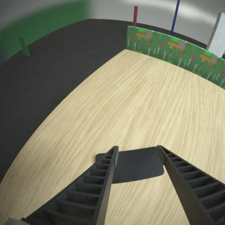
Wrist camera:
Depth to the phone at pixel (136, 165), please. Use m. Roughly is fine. About 0.23 m from the camera.
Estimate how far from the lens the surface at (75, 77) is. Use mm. It's 1554 mm away.
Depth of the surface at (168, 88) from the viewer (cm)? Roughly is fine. 37 cm from the camera.
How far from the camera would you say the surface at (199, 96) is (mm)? Somewhere near 347 mm.
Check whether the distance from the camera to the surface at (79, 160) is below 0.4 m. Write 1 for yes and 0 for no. 1
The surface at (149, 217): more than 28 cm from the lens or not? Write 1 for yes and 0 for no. 0
